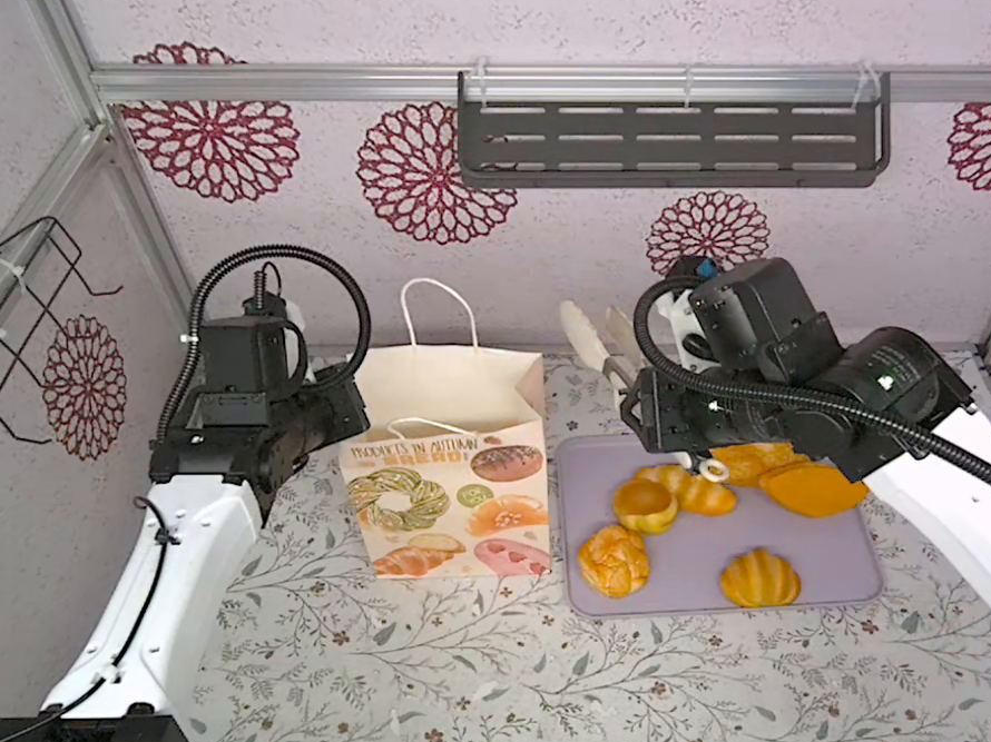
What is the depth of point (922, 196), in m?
1.09
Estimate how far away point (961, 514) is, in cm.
45.4
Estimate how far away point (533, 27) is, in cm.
91.4
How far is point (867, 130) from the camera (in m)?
0.95
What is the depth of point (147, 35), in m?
0.91
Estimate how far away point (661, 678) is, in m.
0.92
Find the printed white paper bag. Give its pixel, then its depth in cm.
(445, 477), 86.5 cm
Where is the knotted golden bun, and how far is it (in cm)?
(615, 561), 96.7 cm
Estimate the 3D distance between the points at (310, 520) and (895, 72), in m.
0.88
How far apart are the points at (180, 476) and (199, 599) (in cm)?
10.0
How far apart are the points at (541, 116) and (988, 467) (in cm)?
68.7
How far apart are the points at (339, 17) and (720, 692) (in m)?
0.85
